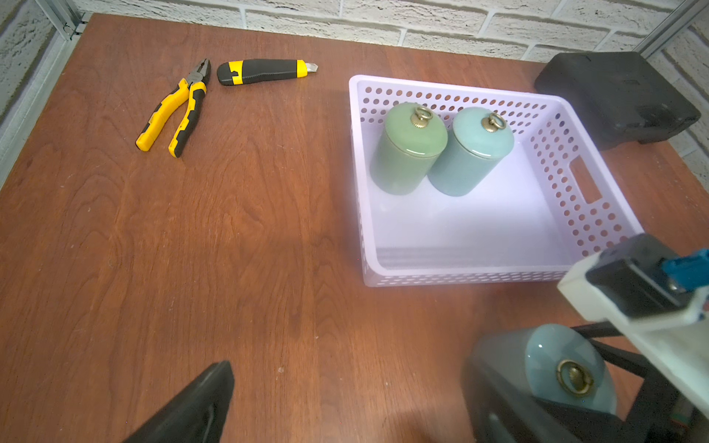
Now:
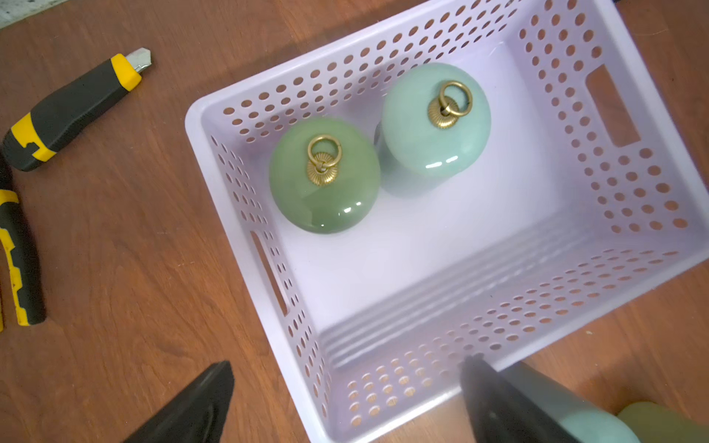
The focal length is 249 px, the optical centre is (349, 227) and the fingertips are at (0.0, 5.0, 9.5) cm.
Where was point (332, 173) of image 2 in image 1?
[425, 123]
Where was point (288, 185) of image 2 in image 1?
[398, 120]
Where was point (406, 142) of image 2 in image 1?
[466, 131]
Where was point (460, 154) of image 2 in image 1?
[494, 146]
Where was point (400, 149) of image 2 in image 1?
[461, 134]
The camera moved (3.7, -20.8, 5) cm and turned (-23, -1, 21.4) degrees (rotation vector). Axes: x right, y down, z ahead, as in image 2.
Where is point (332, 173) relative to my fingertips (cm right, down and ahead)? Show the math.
Match in image 1: (425, 123)
Lens distortion: small
Corrected for the turn = (425, 123) rotated by (23, 1, -21.4) degrees = (375, -60)
Shift in y = -60 - 173 = -233 px
Pixels from centre = -60 - 227 = -287 px
Depth = (focal length * move down - pixels from centre * move ahead) / shift = (249 * (-20.8) - (-287) * 5) / (-233) = (-5179.2 - (-1435)) / (-233) = -3744.2 / (-233) = 16.1 cm
Right of the camera ≈ -1.1 cm
Down from the camera ≈ -3.3 cm
From the fingertips = (right, down, depth) - fingertips = (-1.1, -3.3, 16.1) - (0.0, 5.0, 9.5) = (-1.1, -8.3, 6.6) cm
Is that point where the fingertips would close? no
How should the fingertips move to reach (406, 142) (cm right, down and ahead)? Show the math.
Match in image 1: (466, 131)
Lens distortion: small
Corrected for the turn = (466, 131) rotated by (23, 1, -21.4) degrees = (432, -72)
Shift in y = -72 - 142 = -214 px
Pixels from centre = -72 - 227 = -299 px
Depth = (focal length * move down - pixels from centre * move ahead) / shift = (249 * (-20.8) - (-299) * 5) / (-214) = (-5179.2 - (-1495)) / (-214) = -3684.2 / (-214) = 17.2 cm
Right of the camera ≈ 4.0 cm
Down from the camera ≈ -5.5 cm
From the fingertips = (right, down, depth) - fingertips = (4.0, -5.5, 17.2) - (0.0, 5.0, 9.5) = (4.0, -10.5, 7.7) cm
Is that point where the fingertips would close? no
